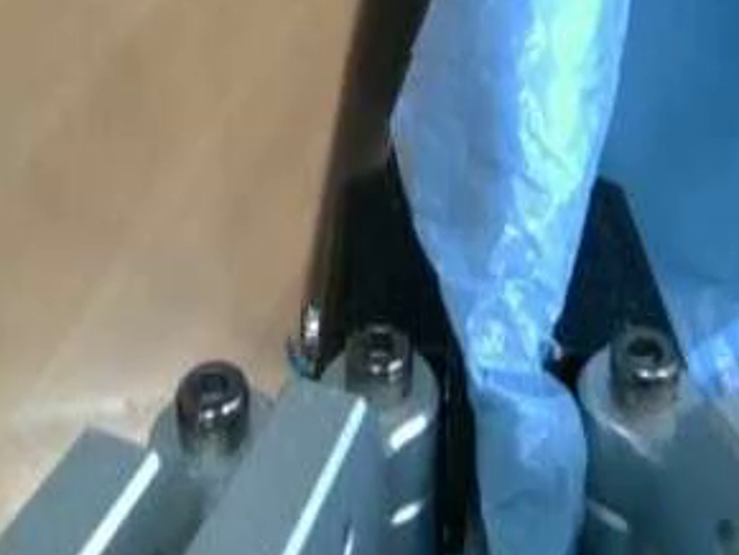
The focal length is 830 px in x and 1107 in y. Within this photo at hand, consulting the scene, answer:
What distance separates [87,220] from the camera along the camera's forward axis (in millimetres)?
863

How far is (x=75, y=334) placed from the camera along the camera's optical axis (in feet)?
2.747

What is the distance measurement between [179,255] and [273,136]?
142 mm

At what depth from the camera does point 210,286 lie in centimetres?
86.3

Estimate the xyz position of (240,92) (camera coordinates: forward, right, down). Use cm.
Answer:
(91.6, -14.1, -15.6)

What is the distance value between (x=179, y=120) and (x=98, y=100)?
0.089m

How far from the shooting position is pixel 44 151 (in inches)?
34.44

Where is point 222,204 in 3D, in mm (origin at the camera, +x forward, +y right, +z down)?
(884, -154, -60)

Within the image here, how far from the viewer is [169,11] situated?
0.927 meters

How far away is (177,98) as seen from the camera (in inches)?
35.62

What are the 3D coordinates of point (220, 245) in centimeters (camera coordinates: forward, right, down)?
(87.4, -15.4, -2.7)

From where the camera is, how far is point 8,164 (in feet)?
2.847

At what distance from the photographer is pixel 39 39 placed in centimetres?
90.1

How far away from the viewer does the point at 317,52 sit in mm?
937

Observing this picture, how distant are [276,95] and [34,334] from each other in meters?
0.311
